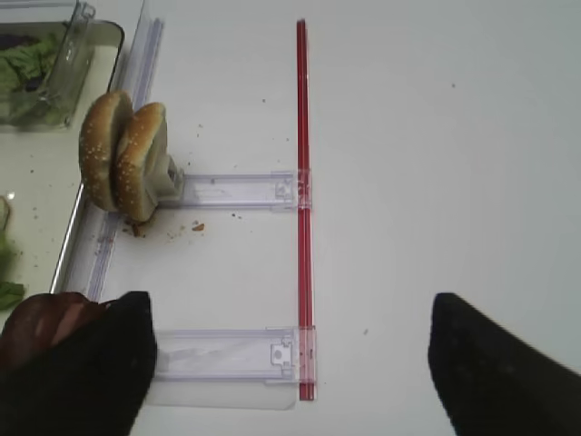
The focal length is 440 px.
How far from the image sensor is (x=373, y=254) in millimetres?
360

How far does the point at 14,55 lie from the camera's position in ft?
1.480

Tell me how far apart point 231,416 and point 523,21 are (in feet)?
1.651

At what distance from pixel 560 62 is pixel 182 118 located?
0.397m

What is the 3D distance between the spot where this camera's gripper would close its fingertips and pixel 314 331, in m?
0.219

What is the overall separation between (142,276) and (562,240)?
1.119 ft

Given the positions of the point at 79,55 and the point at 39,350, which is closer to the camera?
the point at 39,350

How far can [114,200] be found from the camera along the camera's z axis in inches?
12.95

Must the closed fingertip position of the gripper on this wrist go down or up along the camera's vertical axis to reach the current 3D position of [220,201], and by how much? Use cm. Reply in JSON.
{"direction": "up", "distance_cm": 3.6}

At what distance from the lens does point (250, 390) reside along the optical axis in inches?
12.14

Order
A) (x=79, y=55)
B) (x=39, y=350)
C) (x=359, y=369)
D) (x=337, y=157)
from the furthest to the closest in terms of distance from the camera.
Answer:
(x=79, y=55), (x=337, y=157), (x=359, y=369), (x=39, y=350)

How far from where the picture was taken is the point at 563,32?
1.620 ft

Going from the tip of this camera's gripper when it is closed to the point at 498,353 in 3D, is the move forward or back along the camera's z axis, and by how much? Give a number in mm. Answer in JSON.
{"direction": "back", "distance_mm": 34}

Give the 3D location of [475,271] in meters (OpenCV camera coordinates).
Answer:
(0.144, 0.053, 0.352)

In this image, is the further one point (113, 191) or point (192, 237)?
point (192, 237)

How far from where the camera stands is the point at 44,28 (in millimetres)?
475

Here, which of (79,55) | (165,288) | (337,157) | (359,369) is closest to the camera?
(359,369)

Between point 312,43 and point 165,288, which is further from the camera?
point 312,43

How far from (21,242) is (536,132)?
467mm

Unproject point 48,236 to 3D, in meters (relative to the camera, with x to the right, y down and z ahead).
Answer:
(-0.203, 0.027, 0.370)

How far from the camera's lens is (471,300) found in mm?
340

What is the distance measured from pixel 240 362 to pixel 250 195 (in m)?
0.141

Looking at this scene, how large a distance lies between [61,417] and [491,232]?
1.176 feet

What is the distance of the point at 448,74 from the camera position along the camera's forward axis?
0.463 metres

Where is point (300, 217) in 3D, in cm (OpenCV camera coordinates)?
(0.7, 1.1, 37.9)

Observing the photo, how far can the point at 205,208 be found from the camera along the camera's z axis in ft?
1.259

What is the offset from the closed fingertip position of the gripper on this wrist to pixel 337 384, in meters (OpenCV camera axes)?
(0.031, 0.093, 0.191)
